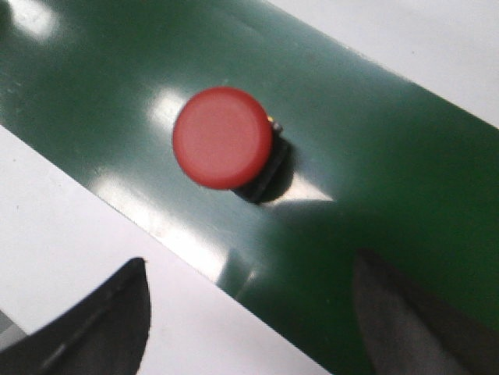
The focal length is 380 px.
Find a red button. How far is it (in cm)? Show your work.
Position in the image: (222, 132)
Endpoints: (222, 87), (222, 188)
Size in the image = 188 − 87 = 101 px
Real size ≈ 3.8 cm
Distance from the camera = focal length × real size / size in the image = 380 × 3.8 / 101 = 14.3 cm
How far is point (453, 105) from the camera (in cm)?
20.0
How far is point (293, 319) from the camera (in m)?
0.204
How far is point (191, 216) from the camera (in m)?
0.219
